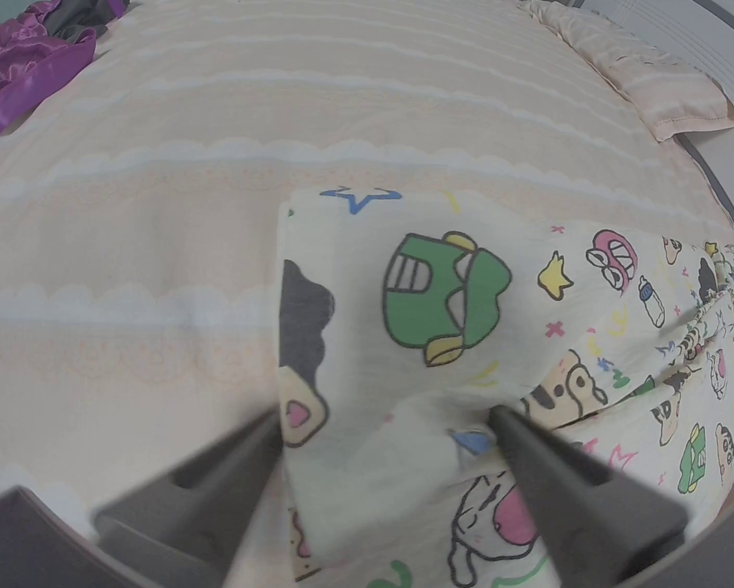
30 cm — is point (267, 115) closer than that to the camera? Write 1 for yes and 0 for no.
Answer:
1
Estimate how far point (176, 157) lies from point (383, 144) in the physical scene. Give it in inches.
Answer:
It's about 4.2 in.
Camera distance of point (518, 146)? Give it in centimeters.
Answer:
15.1 cm or so.
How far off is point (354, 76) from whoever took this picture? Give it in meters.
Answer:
Somewhere near 0.152 m.
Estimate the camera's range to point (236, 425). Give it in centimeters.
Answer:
Looks like 7.7 cm.
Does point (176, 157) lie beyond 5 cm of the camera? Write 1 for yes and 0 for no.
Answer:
1
